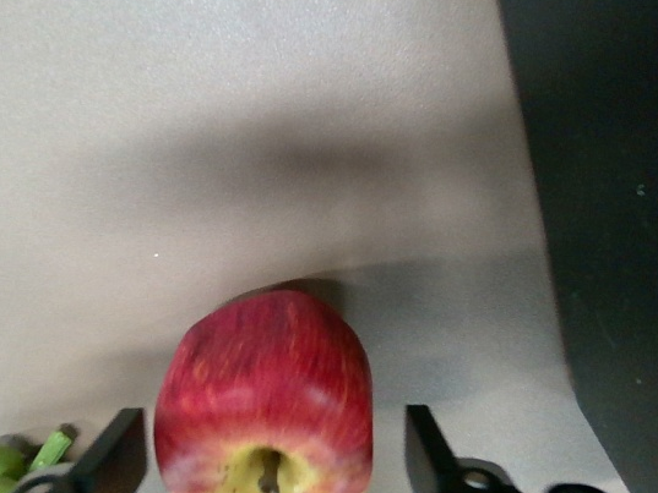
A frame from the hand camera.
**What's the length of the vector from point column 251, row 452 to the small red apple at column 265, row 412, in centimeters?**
1.5 centimeters.

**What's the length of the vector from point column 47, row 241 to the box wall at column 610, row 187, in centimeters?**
17.2 centimeters.

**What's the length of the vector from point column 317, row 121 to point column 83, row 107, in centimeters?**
7.5 centimeters.

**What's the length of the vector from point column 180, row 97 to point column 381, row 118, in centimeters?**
6.4 centimeters.

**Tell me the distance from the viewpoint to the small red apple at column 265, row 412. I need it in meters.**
0.119 meters.

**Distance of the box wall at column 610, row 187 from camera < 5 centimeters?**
No.

